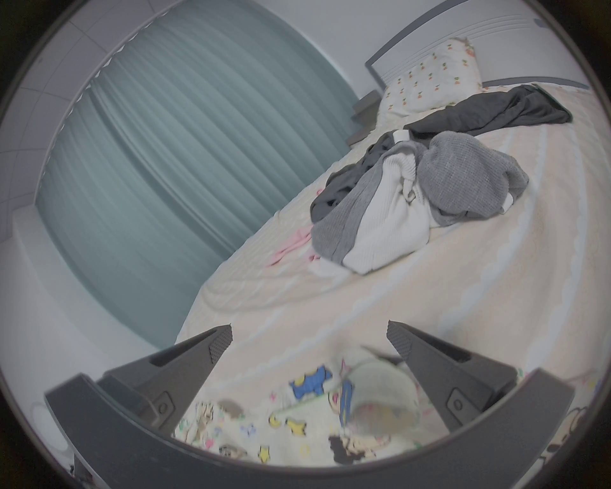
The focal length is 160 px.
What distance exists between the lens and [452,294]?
114 mm

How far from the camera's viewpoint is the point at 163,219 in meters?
1.022

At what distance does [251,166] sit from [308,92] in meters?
0.795

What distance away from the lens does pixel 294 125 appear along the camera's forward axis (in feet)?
3.588

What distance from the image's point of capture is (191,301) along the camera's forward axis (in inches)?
50.61

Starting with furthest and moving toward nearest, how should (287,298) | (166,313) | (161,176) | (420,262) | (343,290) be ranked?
(166,313), (161,176), (287,298), (343,290), (420,262)

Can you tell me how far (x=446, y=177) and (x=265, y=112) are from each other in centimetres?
133.3

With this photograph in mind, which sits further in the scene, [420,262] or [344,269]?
[344,269]

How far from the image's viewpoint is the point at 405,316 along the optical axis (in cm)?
13.4

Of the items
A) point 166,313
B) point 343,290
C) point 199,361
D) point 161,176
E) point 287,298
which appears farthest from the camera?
point 166,313

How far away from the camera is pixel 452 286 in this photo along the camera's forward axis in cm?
11.9

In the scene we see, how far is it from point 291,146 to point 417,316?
1.313 meters

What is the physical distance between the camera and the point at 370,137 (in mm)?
811

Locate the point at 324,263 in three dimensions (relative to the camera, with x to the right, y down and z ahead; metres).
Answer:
(0.031, 0.031, 0.270)

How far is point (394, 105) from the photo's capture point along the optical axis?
25.83 inches

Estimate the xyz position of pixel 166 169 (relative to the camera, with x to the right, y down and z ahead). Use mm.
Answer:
(-1025, -552, 924)

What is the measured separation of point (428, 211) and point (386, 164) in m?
0.079

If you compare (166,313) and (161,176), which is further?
(166,313)

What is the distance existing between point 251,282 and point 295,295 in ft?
0.717

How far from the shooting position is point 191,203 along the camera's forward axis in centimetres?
105.3

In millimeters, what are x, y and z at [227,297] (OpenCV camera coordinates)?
(-254, 173, 494)

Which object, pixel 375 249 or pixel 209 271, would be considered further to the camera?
pixel 209 271

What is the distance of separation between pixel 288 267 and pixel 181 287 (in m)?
1.400
